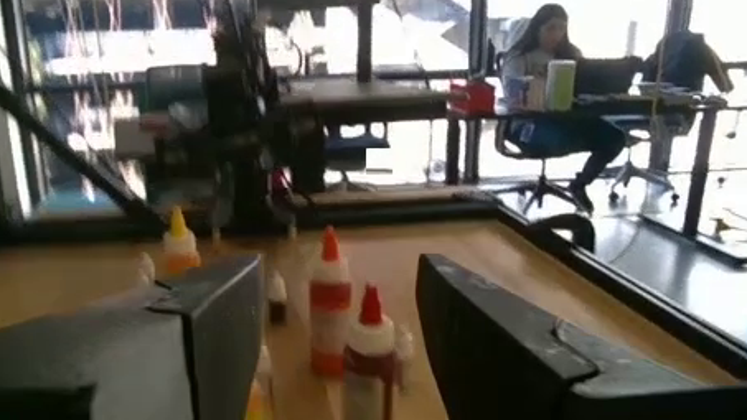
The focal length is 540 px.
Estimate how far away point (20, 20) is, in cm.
341.1
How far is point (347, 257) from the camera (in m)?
0.680
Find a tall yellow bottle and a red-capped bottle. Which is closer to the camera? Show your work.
Tall yellow bottle: pixel (175, 246), depth ≈ 48.2 cm
Red-capped bottle: pixel (370, 346), depth ≈ 31.7 cm
Compare the depths: 31.7 < 48.2
Closer: red-capped bottle
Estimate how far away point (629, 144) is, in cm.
300.1
